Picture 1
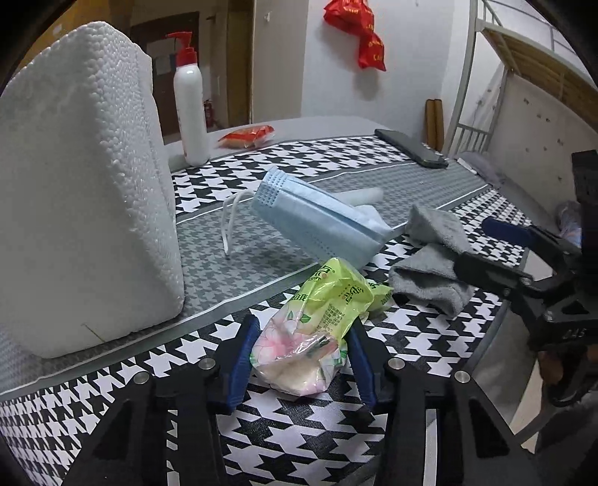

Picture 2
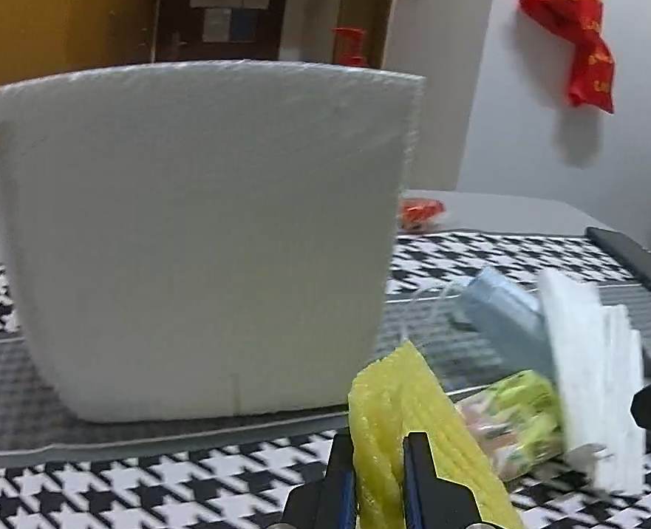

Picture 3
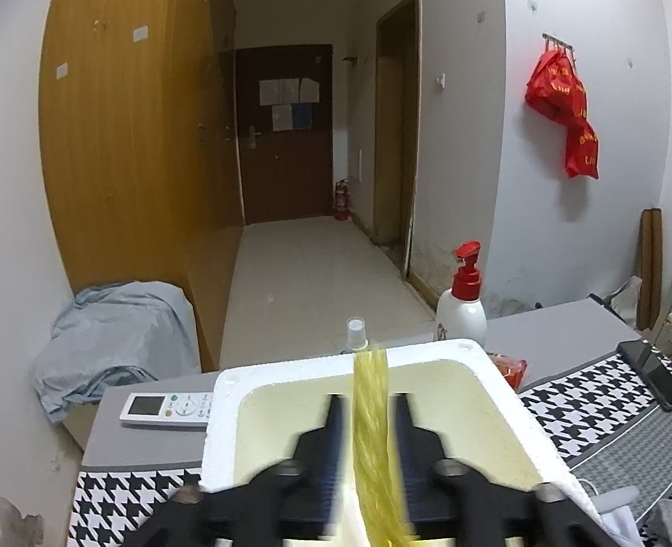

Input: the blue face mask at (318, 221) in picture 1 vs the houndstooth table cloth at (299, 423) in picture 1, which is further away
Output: The blue face mask is the more distant one.
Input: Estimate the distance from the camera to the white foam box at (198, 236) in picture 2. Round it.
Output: Depth: 7 in.
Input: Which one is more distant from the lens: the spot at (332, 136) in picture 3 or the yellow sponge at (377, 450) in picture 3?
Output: the spot at (332, 136) in picture 3
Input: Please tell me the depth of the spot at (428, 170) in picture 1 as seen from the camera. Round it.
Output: The spot at (428, 170) in picture 1 sits about 13 in away.
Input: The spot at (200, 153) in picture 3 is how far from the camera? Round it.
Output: The depth is 63 in.
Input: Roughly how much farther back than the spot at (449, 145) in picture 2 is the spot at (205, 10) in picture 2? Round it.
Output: I'd say 67 in.
